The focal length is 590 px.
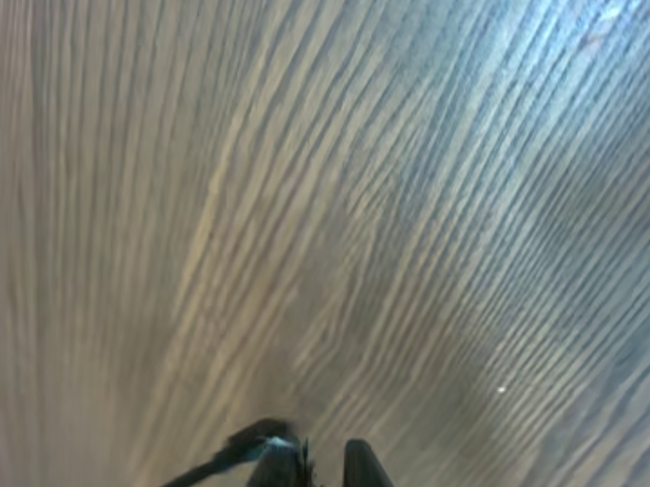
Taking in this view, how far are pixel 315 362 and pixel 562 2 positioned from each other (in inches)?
6.42

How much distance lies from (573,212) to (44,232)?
10.72 inches

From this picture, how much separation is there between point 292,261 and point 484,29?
4.49 inches

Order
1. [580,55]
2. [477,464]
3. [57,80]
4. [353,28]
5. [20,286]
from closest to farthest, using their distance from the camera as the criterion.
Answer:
[580,55] → [353,28] → [477,464] → [57,80] → [20,286]

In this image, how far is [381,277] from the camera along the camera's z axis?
0.220 m

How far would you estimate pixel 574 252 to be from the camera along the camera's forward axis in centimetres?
18.1

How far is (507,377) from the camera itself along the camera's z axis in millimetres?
205

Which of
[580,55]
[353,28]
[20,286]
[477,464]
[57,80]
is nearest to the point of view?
[580,55]

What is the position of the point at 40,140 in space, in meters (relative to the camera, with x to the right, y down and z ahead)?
(-0.144, -0.052, 0.300)

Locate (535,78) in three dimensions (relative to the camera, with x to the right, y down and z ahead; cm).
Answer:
(6.2, -4.8, 17.2)

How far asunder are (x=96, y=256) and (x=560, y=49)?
24.0 centimetres

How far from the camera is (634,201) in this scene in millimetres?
167

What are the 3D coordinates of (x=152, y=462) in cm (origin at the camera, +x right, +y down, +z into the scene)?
(-9.9, 12.7, 34.0)

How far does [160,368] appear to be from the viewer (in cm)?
30.8

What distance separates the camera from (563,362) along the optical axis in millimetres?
193

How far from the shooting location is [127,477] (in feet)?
1.178

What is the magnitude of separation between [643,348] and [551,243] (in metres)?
0.043

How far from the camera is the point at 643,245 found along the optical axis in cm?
17.0

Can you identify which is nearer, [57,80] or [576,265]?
[576,265]

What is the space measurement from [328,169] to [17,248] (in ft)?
0.726

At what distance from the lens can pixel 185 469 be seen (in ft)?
1.064

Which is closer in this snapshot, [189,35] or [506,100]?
[506,100]

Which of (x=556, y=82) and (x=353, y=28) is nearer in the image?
(x=556, y=82)
